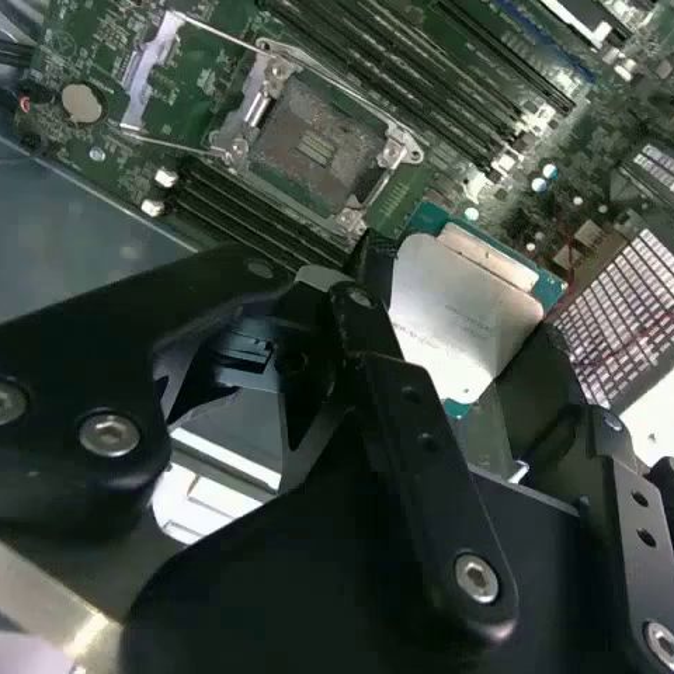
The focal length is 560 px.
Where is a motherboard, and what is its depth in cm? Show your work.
Location: (287, 127)
Edges: (25, 134), (642, 134)
Apparent size = 642 − 25 = 617 px
Actual size ≈ 34.1 cm
Distance = focal length × actual size ÷ apparent size = 560 × 34.1 ÷ 617 = 30.9 cm
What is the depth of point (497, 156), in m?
0.30
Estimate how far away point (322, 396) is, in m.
0.11
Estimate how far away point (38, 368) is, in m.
0.07
